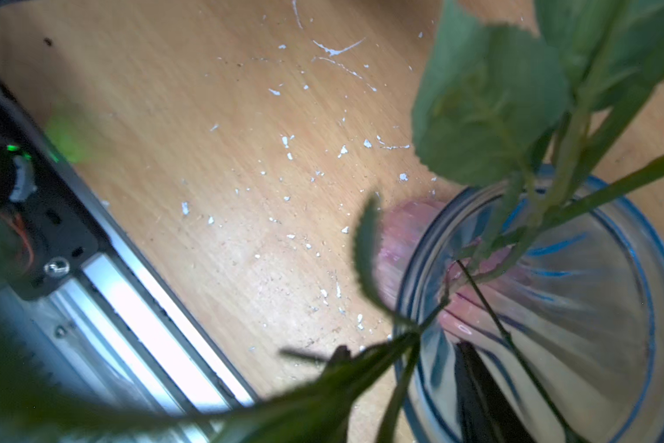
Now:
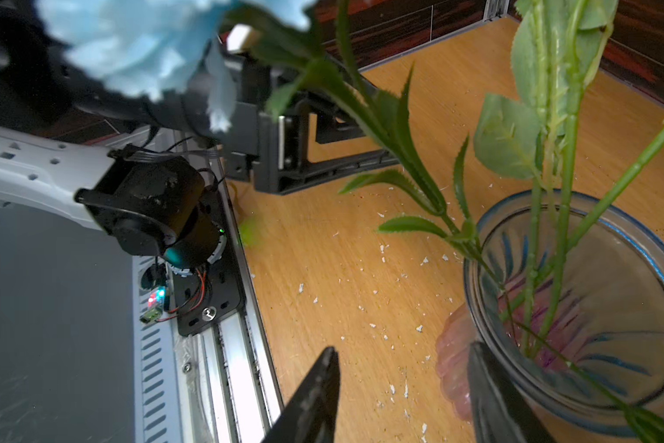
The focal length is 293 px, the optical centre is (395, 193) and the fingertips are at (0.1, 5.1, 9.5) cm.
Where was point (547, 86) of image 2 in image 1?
[615, 2]
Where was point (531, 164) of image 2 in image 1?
[521, 157]
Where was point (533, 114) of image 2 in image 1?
[554, 60]
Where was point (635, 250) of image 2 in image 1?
[619, 238]
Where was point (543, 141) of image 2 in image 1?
[559, 126]
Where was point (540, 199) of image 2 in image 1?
[517, 195]
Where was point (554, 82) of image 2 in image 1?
out of view
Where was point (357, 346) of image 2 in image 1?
[276, 261]
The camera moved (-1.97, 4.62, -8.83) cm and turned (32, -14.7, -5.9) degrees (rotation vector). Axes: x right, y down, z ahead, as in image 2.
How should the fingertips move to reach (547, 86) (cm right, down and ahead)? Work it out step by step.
In image 1: (615, 2)
Lens distortion: small
Corrected for the turn = (615, 2) rotated by (-32, 14.7, 5.9) degrees = (717, 195)
Shift in x = 717 - 547 = 170 px
Pixels from centre = 717 - 395 = 322 px
Depth = (focal length * move right - pixels from centre * move ahead) / shift = (293 * (-1.97) - 322 * (-8.83)) / 170 = (-577.21 - (-2843.26)) / 170 = 2266.05 / 170 = 13.3 cm
Right of the camera: about 6.9 cm
Down from the camera: about -4.5 cm
Offset = (right, down, depth) - fingertips = (6.9, -4.5, 13.3) - (0.1, 5.1, 9.5) = (6.8, -9.6, 3.8) cm
Between the fingers? no
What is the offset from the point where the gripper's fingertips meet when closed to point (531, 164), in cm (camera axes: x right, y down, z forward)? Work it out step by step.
In image 1: (521, 157)
Lens distortion: small
Corrected for the turn = (521, 157) rotated by (-32, 14.7, 5.9) degrees = (643, 363)
Shift in y = 363 - 164 = 199 px
Pixels from centre = 363 - 193 = 170 px
Depth = (focal length * move down - pixels from centre * move ahead) / shift = (293 * 4.62 - 170 * (-8.83)) / 199 = (1353.66 - (-1501.1)) / 199 = 2854.76 / 199 = 14.3 cm
Right of the camera = (x - centre x) * depth / focal length = (531 - 395) * 14.3 / 293 = 6.6 cm
Down from the camera = (y - centre y) * depth / focal length = (164 - 193) * 14.3 / 293 = -1.4 cm
Offset = (right, down, depth) - fingertips = (6.6, -1.4, 14.3) - (0.1, 5.1, 9.5) = (6.5, -6.5, 4.8) cm
Between the fingers? no
